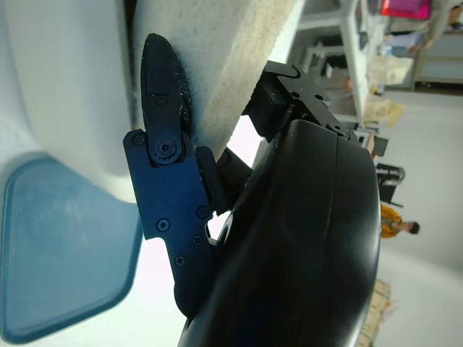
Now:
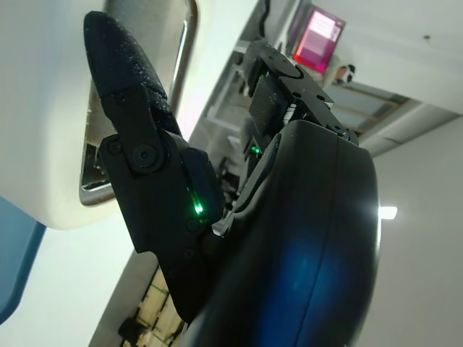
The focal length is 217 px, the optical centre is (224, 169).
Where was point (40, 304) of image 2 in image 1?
[148, 289]
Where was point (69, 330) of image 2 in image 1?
[176, 315]
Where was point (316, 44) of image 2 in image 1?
out of view
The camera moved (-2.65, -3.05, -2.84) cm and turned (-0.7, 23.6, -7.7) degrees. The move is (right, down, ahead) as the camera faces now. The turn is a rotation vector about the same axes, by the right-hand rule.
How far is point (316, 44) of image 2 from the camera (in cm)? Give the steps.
Match in image 1: out of view, so can't triangulate
Depth: about 156.3 cm
